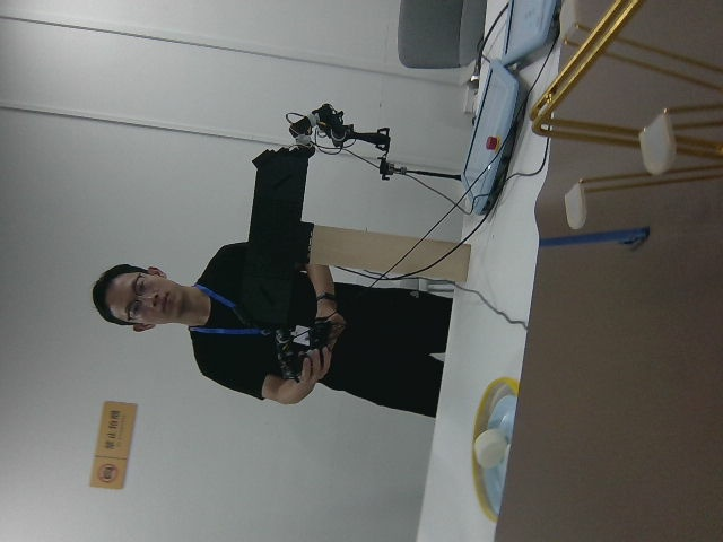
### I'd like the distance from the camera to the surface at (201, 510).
252.5 cm

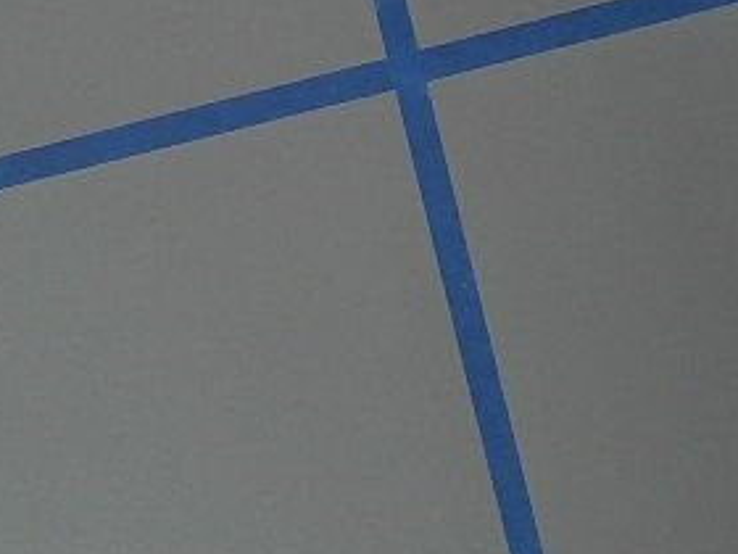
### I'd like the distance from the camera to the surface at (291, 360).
38.8 cm

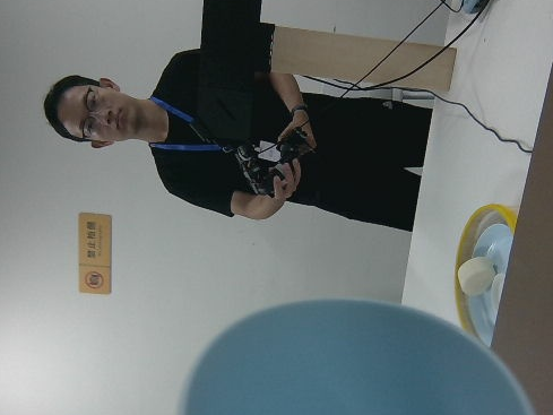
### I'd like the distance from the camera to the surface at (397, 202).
164.8 cm

